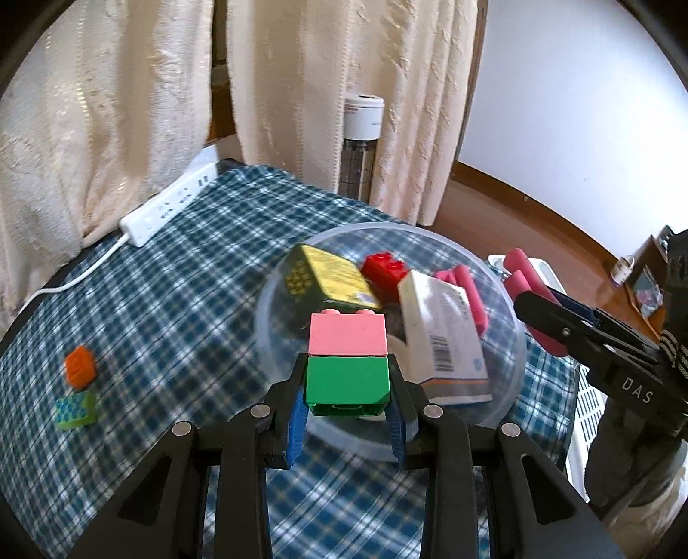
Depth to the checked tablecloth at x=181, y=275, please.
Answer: 253 millimetres
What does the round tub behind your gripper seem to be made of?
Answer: It seems to be made of clear plastic.
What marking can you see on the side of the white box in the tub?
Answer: There is a black barcode on it.
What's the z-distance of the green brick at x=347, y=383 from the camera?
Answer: 94 millimetres
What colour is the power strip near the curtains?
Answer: White
